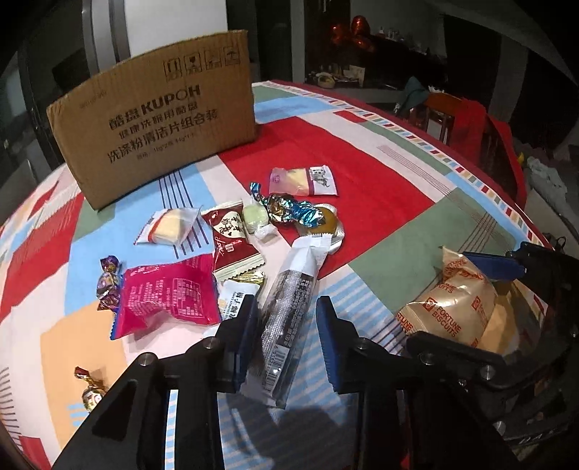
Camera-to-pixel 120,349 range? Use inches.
The camera's distance to pixel 120,349 comes out to 4.3 inches.
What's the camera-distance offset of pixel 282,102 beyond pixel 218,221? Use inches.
The camera's distance to pixel 282,102 is greater than its distance to pixel 218,221 by 9.6 inches.
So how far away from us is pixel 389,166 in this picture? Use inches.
The distance between the lens and pixel 389,166 is 9.1 inches.
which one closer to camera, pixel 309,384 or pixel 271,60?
Looking at pixel 309,384 and pixel 271,60, the camera sits closer to pixel 309,384.
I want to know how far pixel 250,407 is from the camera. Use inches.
The depth of pixel 250,407 is 3.7 inches.
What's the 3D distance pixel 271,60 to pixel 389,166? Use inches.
As the crow flies, pixel 271,60 to pixel 389,166 is 130.6 inches.
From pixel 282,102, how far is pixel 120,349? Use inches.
Measured point to point, pixel 282,102 and pixel 120,349 are 19.0 inches apart.
